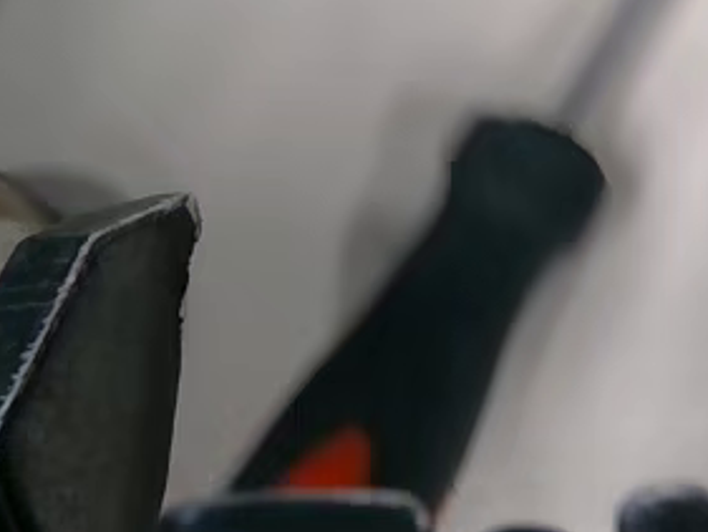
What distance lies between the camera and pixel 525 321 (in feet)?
0.406

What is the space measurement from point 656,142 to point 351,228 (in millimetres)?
41

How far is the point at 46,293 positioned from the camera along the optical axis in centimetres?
7.3

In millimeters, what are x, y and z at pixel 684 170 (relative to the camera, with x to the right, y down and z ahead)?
(42, -12, 123)

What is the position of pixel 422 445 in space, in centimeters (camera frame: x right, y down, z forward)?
(0.8, 2.0, 11.2)

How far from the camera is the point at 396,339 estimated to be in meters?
0.116

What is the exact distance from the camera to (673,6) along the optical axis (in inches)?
5.04

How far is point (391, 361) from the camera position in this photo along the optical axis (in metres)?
0.115

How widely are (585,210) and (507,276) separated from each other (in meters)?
0.014

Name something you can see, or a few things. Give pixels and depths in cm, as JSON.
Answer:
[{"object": "loose screwdriver", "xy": [464, 301], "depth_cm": 11.7}]

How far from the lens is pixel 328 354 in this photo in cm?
11.8

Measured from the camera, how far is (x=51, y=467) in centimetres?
6.8

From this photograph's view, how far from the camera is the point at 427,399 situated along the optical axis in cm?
11.3
